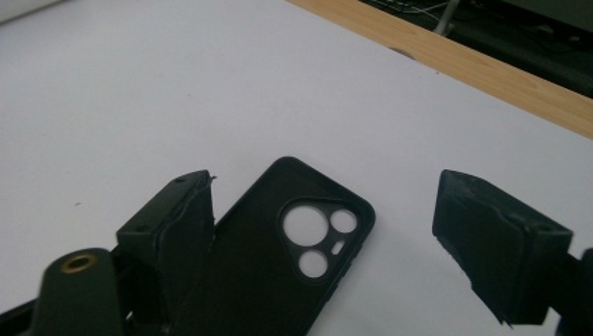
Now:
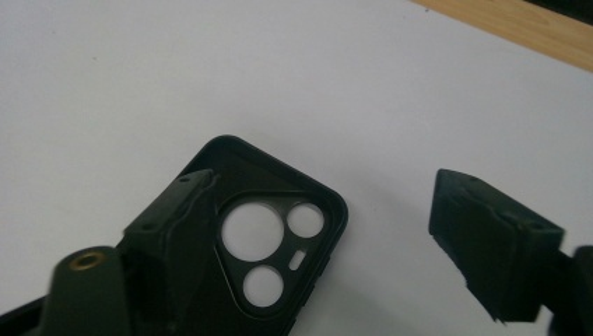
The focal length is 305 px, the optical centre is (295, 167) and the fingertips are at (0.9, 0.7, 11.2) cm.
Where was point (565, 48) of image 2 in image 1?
[549, 107]
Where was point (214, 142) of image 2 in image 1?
[280, 161]
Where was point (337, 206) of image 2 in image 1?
[367, 212]
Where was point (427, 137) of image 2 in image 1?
[435, 167]
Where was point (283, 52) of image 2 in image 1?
[325, 98]
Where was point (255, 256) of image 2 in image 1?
[307, 243]
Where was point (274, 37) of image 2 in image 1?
[319, 87]
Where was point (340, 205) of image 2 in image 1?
[370, 211]
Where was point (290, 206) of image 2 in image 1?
[332, 210]
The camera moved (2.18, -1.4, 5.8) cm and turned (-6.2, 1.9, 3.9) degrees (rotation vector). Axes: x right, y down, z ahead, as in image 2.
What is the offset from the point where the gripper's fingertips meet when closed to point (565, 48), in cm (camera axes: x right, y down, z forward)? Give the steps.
Same point in image 1: (549, 107)
Lens distortion: small
Corrected for the turn = (549, 107) rotated by (6.2, -1.9, -3.9) degrees = (534, 57)
Disparity in x = 534 − 565 = -31 px
Pixels from centre = 534 − 295 = 239 px
Depth = (focal length × move right − pixels from centre × move ahead) / disparity = (305 × 2.18 − 239 × 5.8) / (-31) = (664.9 − 1386.2) / (-31) = -721.3 / (-31) = 23.3 cm
Right of the camera ≈ 20.8 cm
Down from the camera ≈ -9.2 cm
Offset = (right, down, depth) − fingertips = (20.8, -9.2, 23.3) − (0.9, 0.7, 11.2) = (19.9, -9.9, 12.1) cm
Between the fingers? no
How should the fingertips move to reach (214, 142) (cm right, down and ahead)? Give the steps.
Same point in image 1: (280, 161)
Lens distortion: small
Corrected for the turn = (280, 161) rotated by (6.2, -1.9, -3.9) degrees = (268, 129)
Disparity in x = 268 − 214 = 54 px
Pixels from centre = 268 − 295 = -27 px
Depth = (focal length × move right − pixels from centre × move ahead) / disparity = (305 × 2.18 − (-27) × 5.8) / 54 = (664.9 − (-156.6)) / 54 = 821.5 / 54 = 15.2 cm
Right of the camera = (x − centre x) × depth / focal length = (214 − 295) × 15.2 / 305 = -4.0 cm
Down from the camera = (y − centre y) × depth / focal length = (142 − 167) × 15.2 / 305 = -1.2 cm
Offset = (right, down, depth) − fingertips = (-4.0, -1.2, 15.2) − (0.9, 0.7, 11.2) = (-4.9, -1.9, 4.0) cm
Between the fingers? no
